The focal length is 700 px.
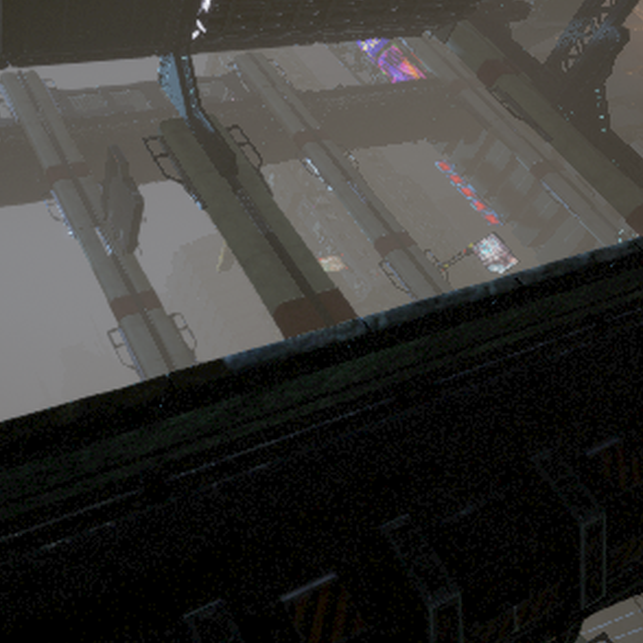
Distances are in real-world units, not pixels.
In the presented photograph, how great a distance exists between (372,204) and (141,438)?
124 ft

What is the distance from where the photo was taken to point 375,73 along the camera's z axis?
72.1 metres

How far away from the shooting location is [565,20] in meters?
51.1

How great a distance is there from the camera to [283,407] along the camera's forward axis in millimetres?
4616

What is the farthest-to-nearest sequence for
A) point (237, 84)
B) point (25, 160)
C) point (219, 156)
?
1. point (237, 84)
2. point (25, 160)
3. point (219, 156)

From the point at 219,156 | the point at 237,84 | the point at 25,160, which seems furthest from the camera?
the point at 237,84

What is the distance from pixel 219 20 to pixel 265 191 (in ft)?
18.1

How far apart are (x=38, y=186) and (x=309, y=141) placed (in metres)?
16.5

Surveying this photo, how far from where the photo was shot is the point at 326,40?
27.8m

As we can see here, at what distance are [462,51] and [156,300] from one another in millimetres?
17331

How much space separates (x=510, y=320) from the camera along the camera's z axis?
18.4ft

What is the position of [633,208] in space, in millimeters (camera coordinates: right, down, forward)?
(11023, -4126, 28157)

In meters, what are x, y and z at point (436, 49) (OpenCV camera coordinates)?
(8.02, -20.45, 55.13)

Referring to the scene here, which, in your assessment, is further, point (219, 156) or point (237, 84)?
point (237, 84)

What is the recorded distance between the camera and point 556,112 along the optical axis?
31032 mm

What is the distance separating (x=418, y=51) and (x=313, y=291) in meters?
40.4

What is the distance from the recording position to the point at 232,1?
835 inches

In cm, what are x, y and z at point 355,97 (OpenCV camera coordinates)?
(192, -1573, 5043)

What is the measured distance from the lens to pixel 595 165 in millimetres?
29002

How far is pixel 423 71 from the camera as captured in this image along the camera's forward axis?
62.7 metres

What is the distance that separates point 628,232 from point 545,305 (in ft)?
148
